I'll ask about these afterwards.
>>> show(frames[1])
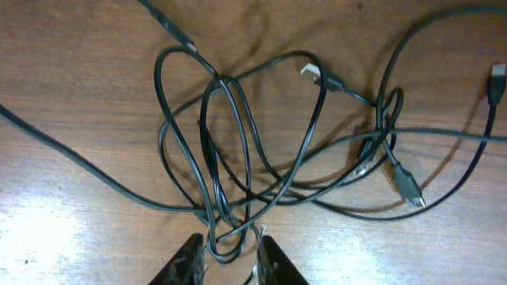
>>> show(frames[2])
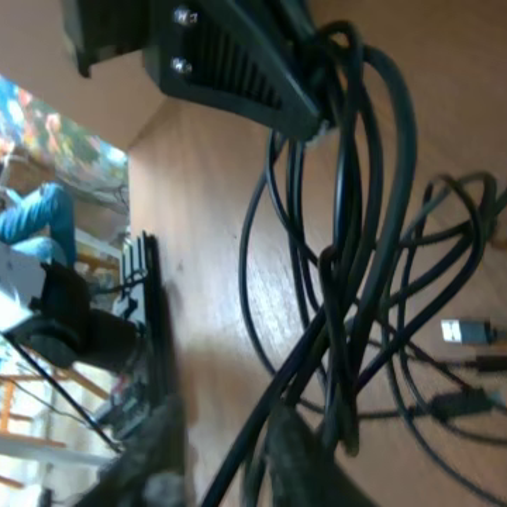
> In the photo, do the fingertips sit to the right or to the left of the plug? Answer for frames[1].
left
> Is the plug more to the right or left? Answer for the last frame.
right
